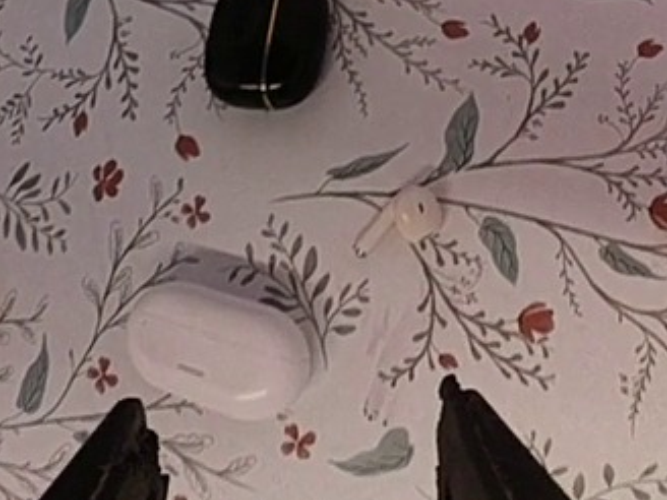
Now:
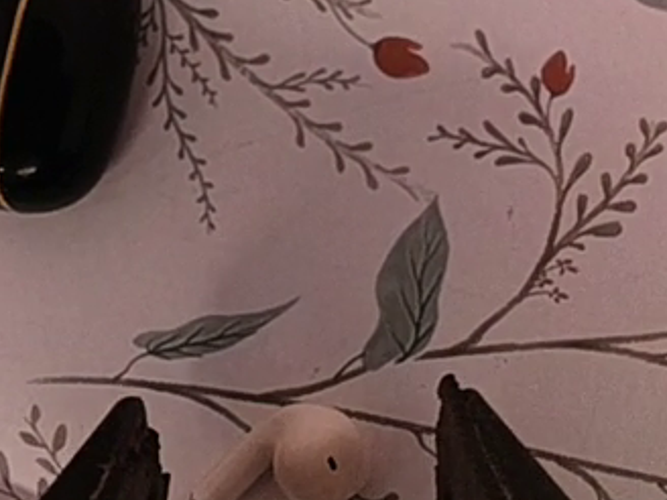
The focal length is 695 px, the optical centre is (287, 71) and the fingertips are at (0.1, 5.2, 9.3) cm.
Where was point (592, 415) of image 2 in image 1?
[554, 198]
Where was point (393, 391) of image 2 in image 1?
[453, 186]
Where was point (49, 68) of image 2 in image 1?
[288, 39]
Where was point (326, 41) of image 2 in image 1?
[419, 24]
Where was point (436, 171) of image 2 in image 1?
[472, 81]
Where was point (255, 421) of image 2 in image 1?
[385, 204]
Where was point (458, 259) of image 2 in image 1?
[483, 121]
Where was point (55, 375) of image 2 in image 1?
[283, 195]
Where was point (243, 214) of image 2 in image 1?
[380, 106]
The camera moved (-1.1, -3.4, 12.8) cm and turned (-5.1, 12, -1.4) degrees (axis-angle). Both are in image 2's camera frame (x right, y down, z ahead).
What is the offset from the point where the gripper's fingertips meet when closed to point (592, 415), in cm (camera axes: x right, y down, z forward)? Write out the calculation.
Same point in image 1: (554, 198)
Lens distortion: too large to triangulate
Estimated depth: about 9.6 cm
Right of the camera: about 5.0 cm
Down from the camera: about 5.6 cm
From the fingertips = (right, down, depth) - fingertips = (5.0, 5.6, 9.6) - (0.1, 5.2, 9.3) = (4.9, 0.4, 0.3) cm
If I closed now, would that point be between the fingertips? maybe
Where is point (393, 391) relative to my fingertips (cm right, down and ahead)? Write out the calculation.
Same point in image 1: (453, 186)
Lens distortion: too large to triangulate
Estimated depth: about 10.4 cm
Right of the camera: about 1.7 cm
Down from the camera: about 5.2 cm
From the fingertips = (right, down, depth) - fingertips = (1.7, 5.2, 10.4) - (0.1, 5.2, 9.3) = (1.6, 0.0, 1.1) cm
If I closed now, would that point be between the fingertips? maybe
